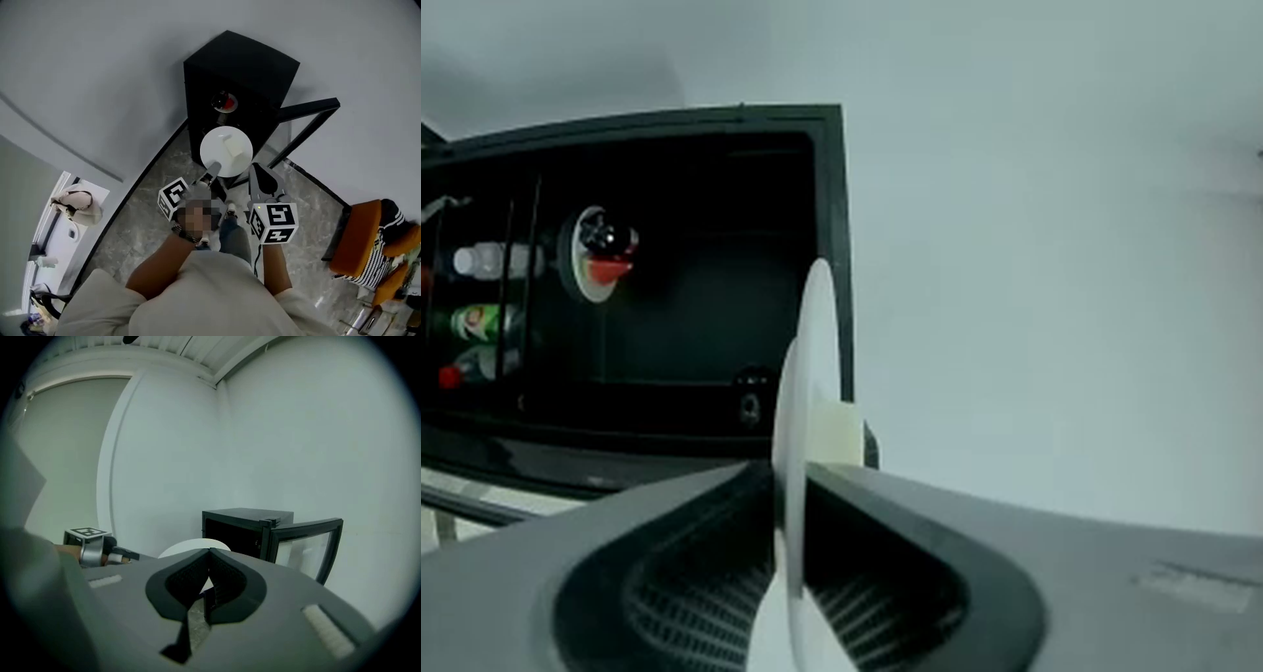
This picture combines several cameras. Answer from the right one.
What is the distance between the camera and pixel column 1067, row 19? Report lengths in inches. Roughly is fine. It's about 20 in away.
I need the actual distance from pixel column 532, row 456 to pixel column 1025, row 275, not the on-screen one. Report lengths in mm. I'd say 937 mm.
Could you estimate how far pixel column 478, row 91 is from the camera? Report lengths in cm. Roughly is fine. Pixel column 478, row 91 sits about 46 cm away.
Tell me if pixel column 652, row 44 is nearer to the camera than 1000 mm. yes
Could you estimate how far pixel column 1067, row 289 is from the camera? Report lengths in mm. 865 mm.
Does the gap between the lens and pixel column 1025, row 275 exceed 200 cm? no
